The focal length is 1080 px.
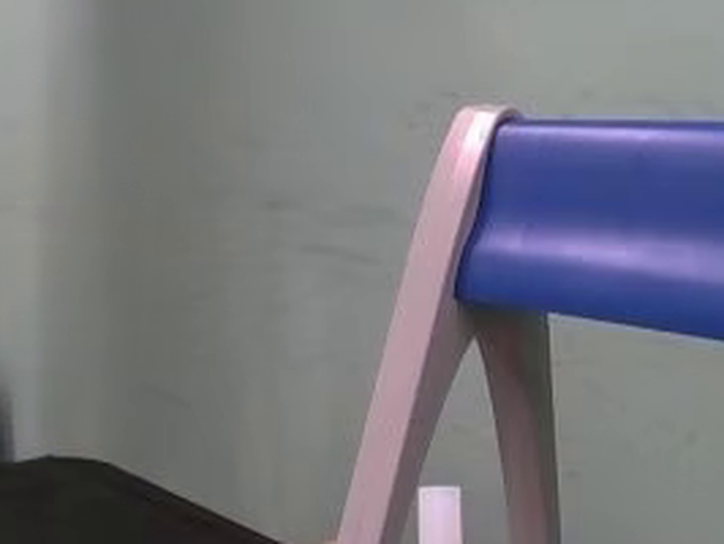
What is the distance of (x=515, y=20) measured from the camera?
87.6 cm

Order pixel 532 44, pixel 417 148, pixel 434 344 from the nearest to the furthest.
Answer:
pixel 434 344 → pixel 532 44 → pixel 417 148

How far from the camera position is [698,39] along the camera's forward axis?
2.474 ft

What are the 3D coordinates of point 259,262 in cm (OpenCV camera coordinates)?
(-11.0, -0.9, 116.6)

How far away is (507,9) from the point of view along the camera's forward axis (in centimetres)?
88.2

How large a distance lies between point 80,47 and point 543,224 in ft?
3.900

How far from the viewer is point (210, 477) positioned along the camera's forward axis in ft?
4.175

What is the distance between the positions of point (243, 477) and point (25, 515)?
1.655 feet

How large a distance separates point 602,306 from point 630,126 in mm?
60

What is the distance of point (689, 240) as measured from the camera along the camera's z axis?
1.071 feet

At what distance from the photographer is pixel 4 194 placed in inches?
65.47

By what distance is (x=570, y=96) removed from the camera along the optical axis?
83.9cm

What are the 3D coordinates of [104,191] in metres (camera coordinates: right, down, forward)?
(-0.336, -0.104, 1.419)

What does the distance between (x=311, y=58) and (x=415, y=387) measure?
744 mm

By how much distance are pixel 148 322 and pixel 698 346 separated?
0.783m

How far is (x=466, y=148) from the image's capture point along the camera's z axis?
39.1 centimetres

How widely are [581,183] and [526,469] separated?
13.7 cm

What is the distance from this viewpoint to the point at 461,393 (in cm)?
93.2

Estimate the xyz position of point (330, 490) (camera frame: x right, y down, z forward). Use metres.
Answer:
(-0.032, 0.228, 1.101)

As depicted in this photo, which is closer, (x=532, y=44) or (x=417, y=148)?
(x=532, y=44)

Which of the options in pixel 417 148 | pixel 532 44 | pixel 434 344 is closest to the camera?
pixel 434 344

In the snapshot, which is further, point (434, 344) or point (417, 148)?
point (417, 148)
